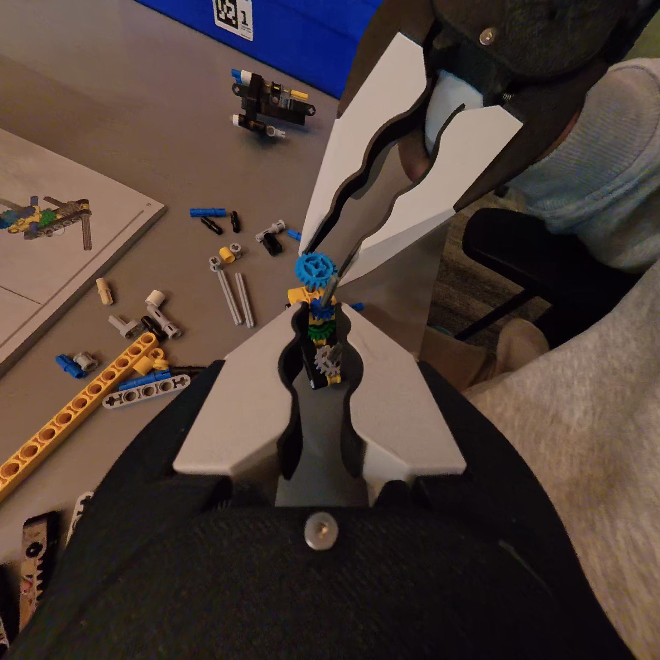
measured depth of the long yellow beam located at (68, 414) (meters): 0.131
camera proximity the surface at (273, 358) vs the blue bin located at (298, 35): surface at (273, 358)
further back: the grey axle located at (329, 292) or the open instruction booklet located at (57, 232): open instruction booklet
